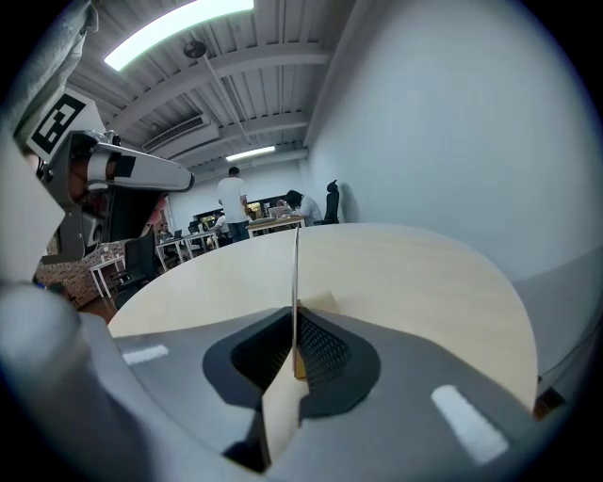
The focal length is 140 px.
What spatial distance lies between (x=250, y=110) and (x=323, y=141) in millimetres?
1558

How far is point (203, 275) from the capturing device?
41.8 cm

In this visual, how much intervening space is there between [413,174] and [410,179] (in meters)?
0.049

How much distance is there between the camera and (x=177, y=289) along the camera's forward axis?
0.337 metres

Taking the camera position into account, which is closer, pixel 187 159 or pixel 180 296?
pixel 180 296

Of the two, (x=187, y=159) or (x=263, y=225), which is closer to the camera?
(x=263, y=225)

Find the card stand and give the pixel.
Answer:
(296, 267)

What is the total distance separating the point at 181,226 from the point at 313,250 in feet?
18.407

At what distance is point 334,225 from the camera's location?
787mm

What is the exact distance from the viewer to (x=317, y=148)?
2776mm

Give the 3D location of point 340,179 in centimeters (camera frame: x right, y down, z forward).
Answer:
(67.1, -93.4, 212.5)

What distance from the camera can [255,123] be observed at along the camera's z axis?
7.955 ft

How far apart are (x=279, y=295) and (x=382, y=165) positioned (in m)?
1.454

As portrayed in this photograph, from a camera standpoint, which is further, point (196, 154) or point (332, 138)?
point (196, 154)

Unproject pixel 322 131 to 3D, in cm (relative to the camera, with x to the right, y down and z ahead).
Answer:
(44.3, -195.4, 223.1)

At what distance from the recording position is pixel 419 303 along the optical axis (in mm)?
156

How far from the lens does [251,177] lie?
4.082m

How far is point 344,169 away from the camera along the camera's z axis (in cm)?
191.8
